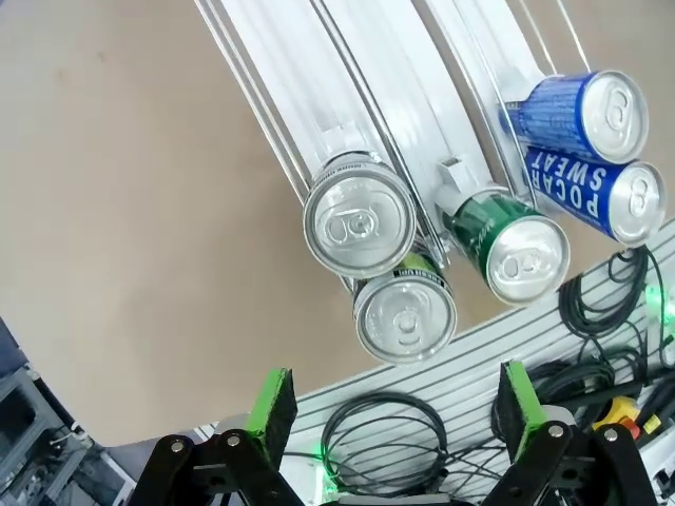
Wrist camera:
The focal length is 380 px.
How far does the surface at column 438, row 269 sit from the green can at column 517, row 253? approx. 1.7 inches
From this vantage point, how far off is the surface at column 438, row 269? approx. 8.1 inches
Estimate how far from the lens the green can at column 517, row 253 is. approx. 7.4 inches
How far is the surface at column 466, row 113 from me, looking through this camera? approx. 11.4 inches
Along the viewing direction, how far away is the surface at column 248, row 208? approx. 12.9 inches
Could you estimate how far the surface at column 562, row 38 is from the camera? approx. 10.3 inches
If I'm looking through this camera, how far away is the surface at column 322, row 394? approx. 22.6 inches
what depth is the surface at column 199, row 413 at approx. 16.5 inches
